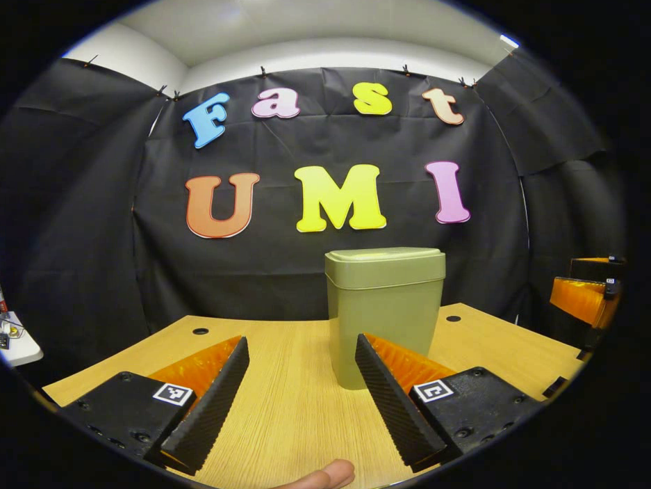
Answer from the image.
In this image, the depth of the closed bin at pixel column 384, row 313 is roughly 29.4 cm.
The distance between the camera and the spot at pixel column 271, row 318 comes out to 75.6 cm.
For the spot at pixel column 164, row 314 versus the spot at pixel column 355, row 302, closer to the camera is the spot at pixel column 355, row 302.
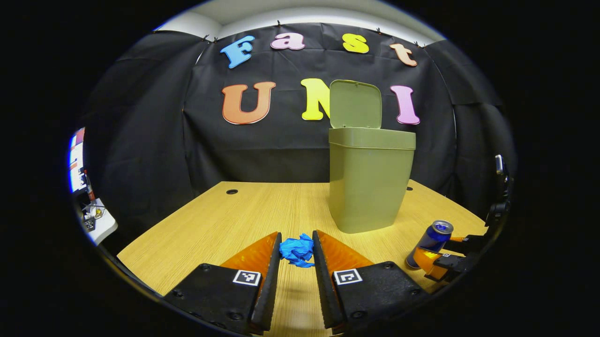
In this image, the depth of the crumpled blue paper ball at pixel column 297, row 251 is roughly 11.3 cm.
The distance between the camera and the olive-green plastic desktop bin at pixel column 370, row 182 comes out to 28.3 cm.
For the pale wood-grain tabletop at pixel column 225, row 220 versus the spot at pixel column 248, row 239, closer to the camera is the spot at pixel column 248, row 239.
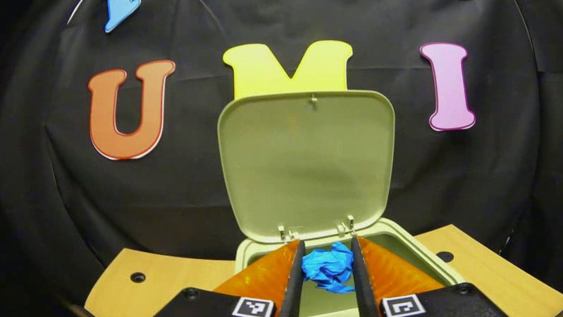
In this image, the depth of the spot at pixel column 146, row 100 is roughly 49.7 cm.
The distance between the camera and the spot at pixel column 439, row 21 comes out to 42.3 cm.
For the spot at pixel column 212, row 199 versus the spot at pixel column 300, row 255, closer to the camera is the spot at pixel column 300, row 255.
